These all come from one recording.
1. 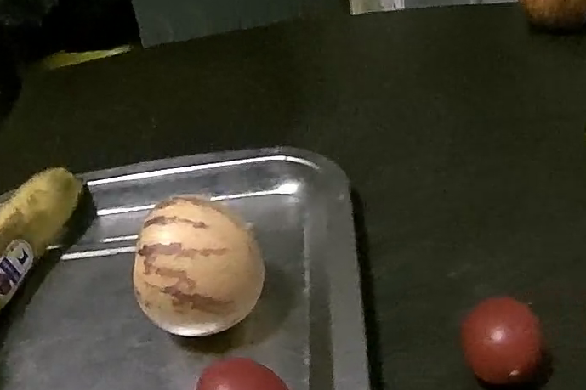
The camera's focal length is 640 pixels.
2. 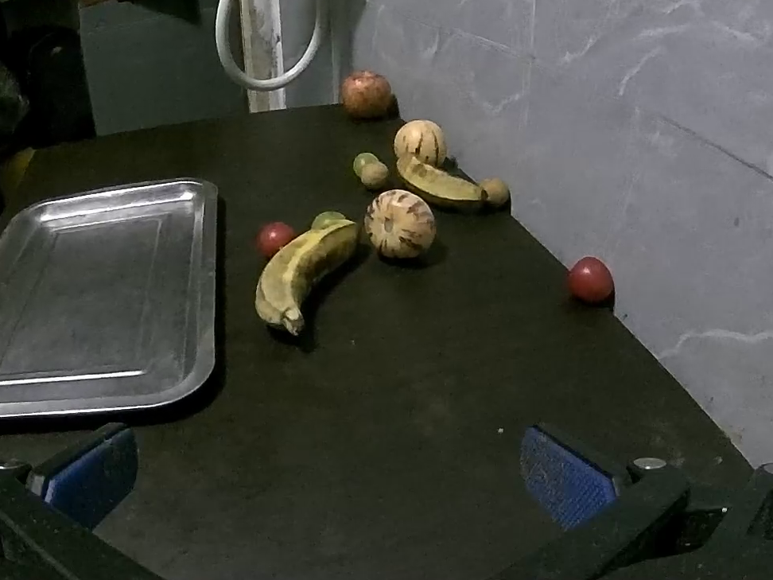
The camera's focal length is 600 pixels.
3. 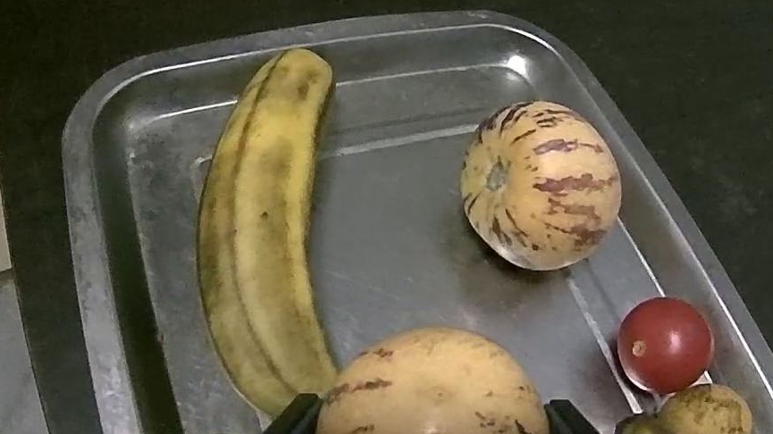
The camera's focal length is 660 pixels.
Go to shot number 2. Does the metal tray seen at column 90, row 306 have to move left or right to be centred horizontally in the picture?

right

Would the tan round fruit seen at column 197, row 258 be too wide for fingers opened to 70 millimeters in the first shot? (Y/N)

N

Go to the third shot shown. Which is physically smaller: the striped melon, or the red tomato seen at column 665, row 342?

the red tomato

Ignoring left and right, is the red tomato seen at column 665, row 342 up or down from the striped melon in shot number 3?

down

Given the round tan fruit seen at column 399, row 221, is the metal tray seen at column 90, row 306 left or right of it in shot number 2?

left

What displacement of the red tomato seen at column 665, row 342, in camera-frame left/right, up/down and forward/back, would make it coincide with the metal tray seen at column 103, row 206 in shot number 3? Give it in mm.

173 millimeters to the left / 41 millimeters up / 2 millimeters back

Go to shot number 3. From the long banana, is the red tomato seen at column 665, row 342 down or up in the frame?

down

